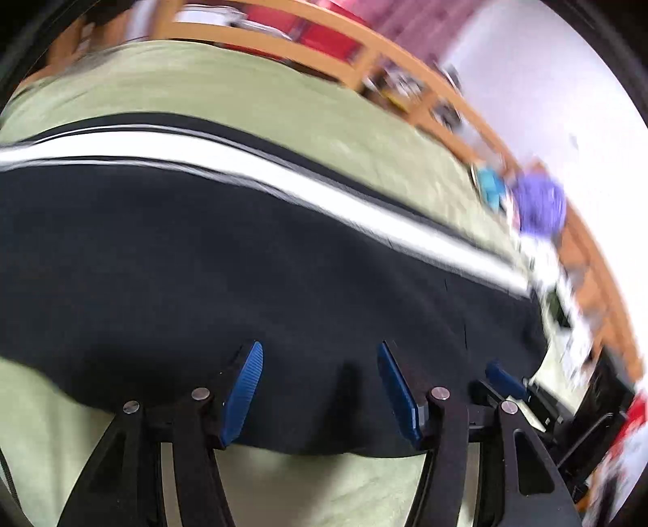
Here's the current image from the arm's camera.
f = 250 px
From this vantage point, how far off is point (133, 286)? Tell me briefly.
From where the picture was taken, point (133, 286) is about 11.7 cm away.
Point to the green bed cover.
(283, 101)
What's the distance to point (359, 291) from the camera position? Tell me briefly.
Point (359, 291) sits 18.8 cm from the camera.
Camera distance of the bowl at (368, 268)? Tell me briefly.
I don't see the bowl anywhere in the frame.
